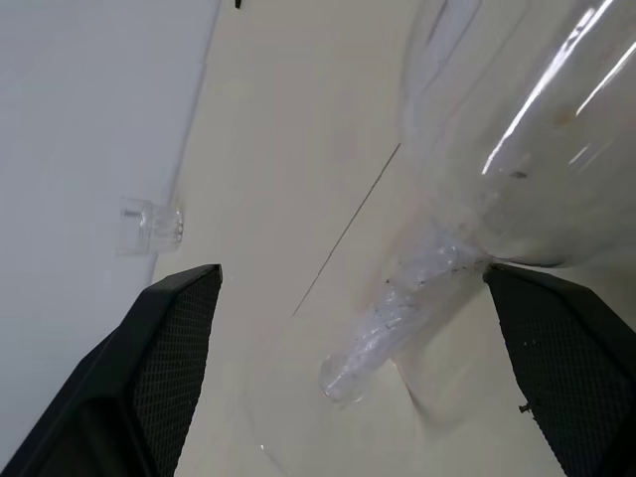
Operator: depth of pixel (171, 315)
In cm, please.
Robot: roughly 6.7 centimeters
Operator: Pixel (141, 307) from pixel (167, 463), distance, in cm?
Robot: roughly 2.7 centimeters
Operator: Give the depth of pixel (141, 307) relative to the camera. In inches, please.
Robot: roughly 2.8 inches
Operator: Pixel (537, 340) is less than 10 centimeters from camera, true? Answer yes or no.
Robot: yes
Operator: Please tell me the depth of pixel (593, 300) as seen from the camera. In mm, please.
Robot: roughly 72 millimeters
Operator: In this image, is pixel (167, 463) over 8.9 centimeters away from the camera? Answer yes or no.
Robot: no
